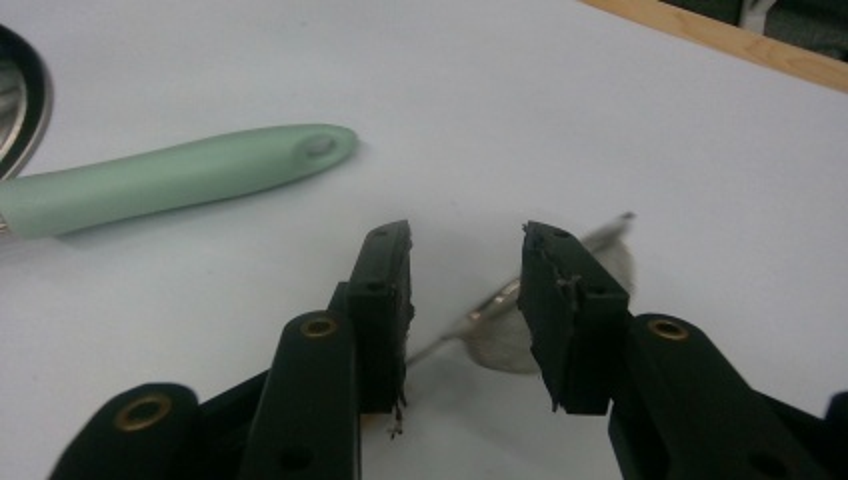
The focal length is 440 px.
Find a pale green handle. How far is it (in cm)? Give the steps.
Position in the image: (237, 165)
Edge pixels: (171, 148), (183, 204)
Span in the image = sqrt((183 - 171)^2 + (204 - 148)^2) = 57 px
Real span: about 2.2 cm
Depth = focal length * real span / span in the image = 440 * 2.2 / 57 = 17.0 cm
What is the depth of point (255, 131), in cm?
18.0
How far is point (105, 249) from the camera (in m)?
0.17
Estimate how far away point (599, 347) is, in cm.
7.8
